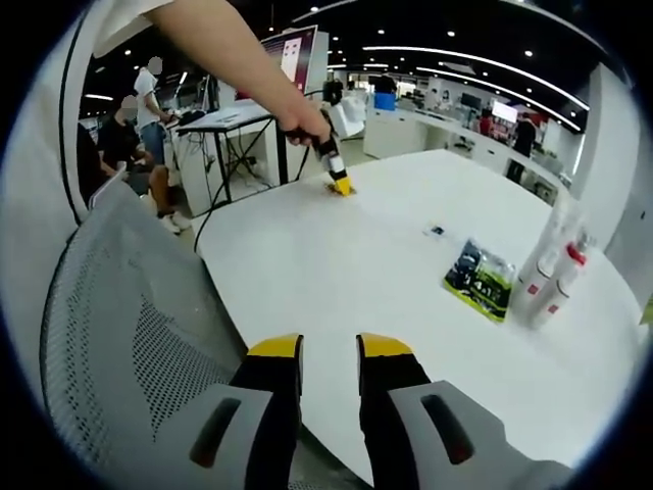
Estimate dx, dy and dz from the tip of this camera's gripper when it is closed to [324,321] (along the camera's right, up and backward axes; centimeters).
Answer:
(-1.5, -3.7, -11.1)

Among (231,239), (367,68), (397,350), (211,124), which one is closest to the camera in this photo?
(397,350)

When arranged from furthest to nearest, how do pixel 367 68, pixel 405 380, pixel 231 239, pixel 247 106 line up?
pixel 367 68 → pixel 247 106 → pixel 231 239 → pixel 405 380

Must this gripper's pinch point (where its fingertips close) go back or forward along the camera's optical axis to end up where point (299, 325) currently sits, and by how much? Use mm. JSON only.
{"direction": "forward", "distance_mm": 105}

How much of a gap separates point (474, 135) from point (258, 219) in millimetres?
3050

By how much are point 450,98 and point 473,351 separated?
252.50 inches

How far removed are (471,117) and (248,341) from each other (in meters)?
6.185

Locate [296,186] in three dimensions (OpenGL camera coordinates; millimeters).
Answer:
(-76, 129, -497)

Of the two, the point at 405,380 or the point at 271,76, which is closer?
the point at 405,380

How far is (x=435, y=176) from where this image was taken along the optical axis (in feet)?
2.036

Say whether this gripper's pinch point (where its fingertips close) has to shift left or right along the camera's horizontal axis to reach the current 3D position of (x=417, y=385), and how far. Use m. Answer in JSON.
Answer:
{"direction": "right", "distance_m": 0.020}

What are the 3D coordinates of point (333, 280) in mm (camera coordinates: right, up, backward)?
(6, -53, -286)

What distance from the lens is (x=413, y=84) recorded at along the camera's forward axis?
433.3 centimetres

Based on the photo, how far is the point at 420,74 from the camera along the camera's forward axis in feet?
13.716

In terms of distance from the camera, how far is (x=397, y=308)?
252 millimetres

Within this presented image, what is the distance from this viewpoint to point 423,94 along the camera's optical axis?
4488mm

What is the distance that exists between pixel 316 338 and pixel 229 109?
664 millimetres

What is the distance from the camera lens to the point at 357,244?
345 millimetres

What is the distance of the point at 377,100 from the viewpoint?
2580mm

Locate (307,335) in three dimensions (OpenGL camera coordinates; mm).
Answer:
(-23, -105, -223)

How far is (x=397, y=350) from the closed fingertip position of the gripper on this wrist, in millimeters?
47

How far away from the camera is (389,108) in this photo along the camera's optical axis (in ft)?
8.592

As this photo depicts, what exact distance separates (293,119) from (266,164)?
69.81 inches

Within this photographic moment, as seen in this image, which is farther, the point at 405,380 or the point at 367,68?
the point at 367,68

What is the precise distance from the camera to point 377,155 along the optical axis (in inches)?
114.74

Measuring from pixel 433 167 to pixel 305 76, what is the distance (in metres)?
0.532

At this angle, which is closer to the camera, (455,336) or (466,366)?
(466,366)
